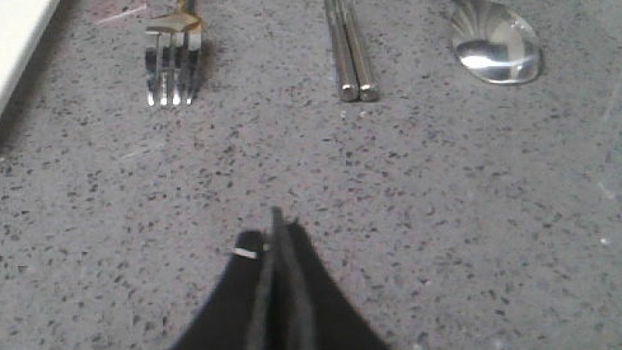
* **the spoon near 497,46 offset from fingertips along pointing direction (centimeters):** 17
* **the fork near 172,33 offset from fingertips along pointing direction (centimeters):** 16
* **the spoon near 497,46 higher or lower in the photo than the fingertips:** higher
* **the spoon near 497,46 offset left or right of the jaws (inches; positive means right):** +4
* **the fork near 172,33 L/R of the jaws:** left
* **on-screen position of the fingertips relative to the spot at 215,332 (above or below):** above
